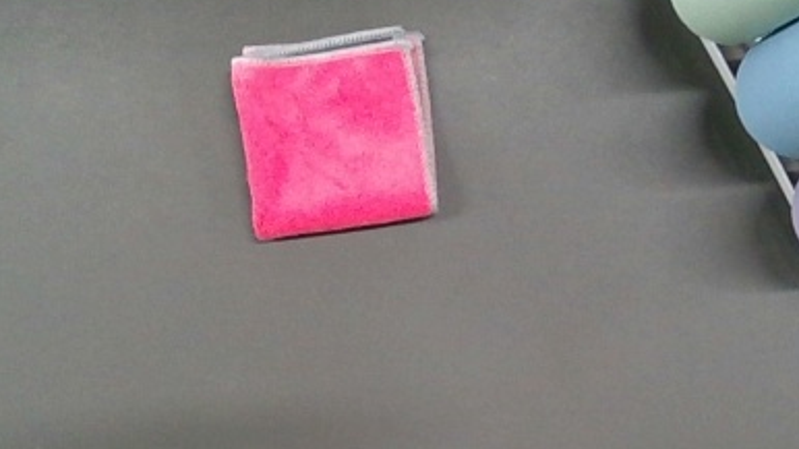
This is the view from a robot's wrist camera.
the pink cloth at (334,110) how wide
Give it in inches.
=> Around 4.7 in across.
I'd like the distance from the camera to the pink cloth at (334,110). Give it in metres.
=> Around 0.512 m.
